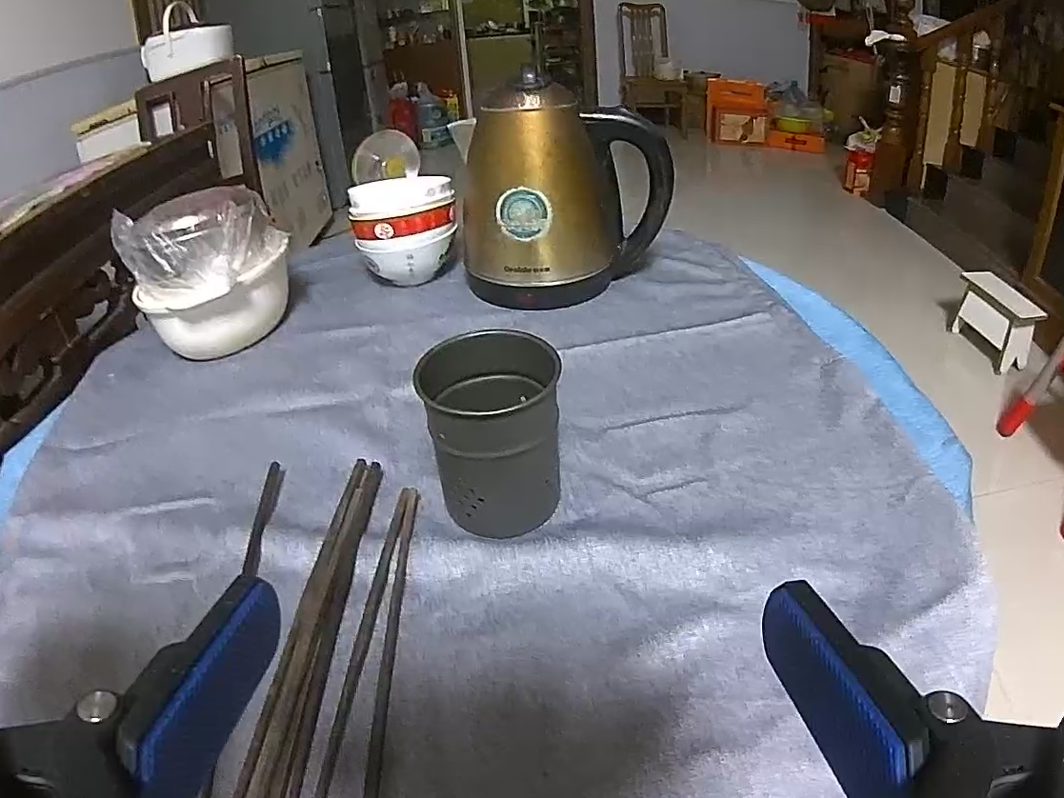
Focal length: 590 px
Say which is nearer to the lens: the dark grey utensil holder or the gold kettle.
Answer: the dark grey utensil holder
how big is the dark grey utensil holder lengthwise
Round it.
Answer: approx. 5 inches
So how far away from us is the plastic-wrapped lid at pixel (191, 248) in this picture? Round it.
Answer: approx. 19 inches
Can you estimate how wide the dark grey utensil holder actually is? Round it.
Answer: approx. 3 inches
